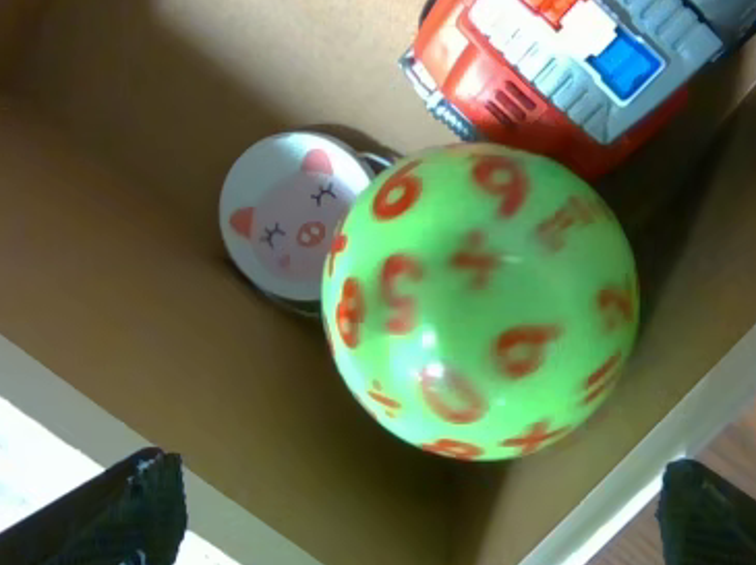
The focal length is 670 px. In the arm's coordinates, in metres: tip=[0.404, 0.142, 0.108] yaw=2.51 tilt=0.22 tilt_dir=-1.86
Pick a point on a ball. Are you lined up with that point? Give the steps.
Ball: pixel (479, 284)
Spot straight below the gripper: (428, 418)
Offset right in the picture ≈ 0.008 m
Offset up in the picture ≈ 0.026 m
Picture right, in the arm's axes = (cos(yaw), sin(yaw)) = (cos(2.51), sin(2.51)) = (-0.807, 0.590)
Picture up, in the arm's axes = (-sin(yaw), cos(yaw)) = (-0.590, -0.807)
Move = offset right × picture right + offset up × picture up = 0.008 × (-0.807, 0.590) + 0.026 × (-0.590, -0.807) = (-0.022, -0.016) m
Goal = tip + move = (0.404, 0.142) + (-0.022, -0.016) = (0.382, 0.126) m
Length of the move = √((-0.022)² + (-0.016)²) = 0.027 m
Lined up (within 0.02 m)? 0.027 ≥ 0.02, so no
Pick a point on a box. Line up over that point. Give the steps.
Box: pixel (38, 50)
Spot straight below the gripper: (428, 418)
Offset right in the picture ≈ -0.125 m
Offset up in the picture ≈ 0.073 m
Picture right, in the arm's axes = (cos(yaw), sin(yaw)) = (cos(2.51), sin(2.51)) = (-0.807, 0.590)
Picture up, in the arm's axes = (-sin(yaw), cos(yaw)) = (-0.590, -0.807)
Move = offset right × picture right + offset up × picture up = -0.125 × (-0.807, 0.590) + 0.073 × (-0.590, -0.807) = (0.058, -0.133) m
Goal = tip + move = (0.404, 0.142) + (0.058, -0.133) = (0.462, 0.009) m
Length of the move = √(0.058² + (-0.133)²) = 0.145 m
Lined up already (within 0.02 m)? 0.145 ≥ 0.02, so no
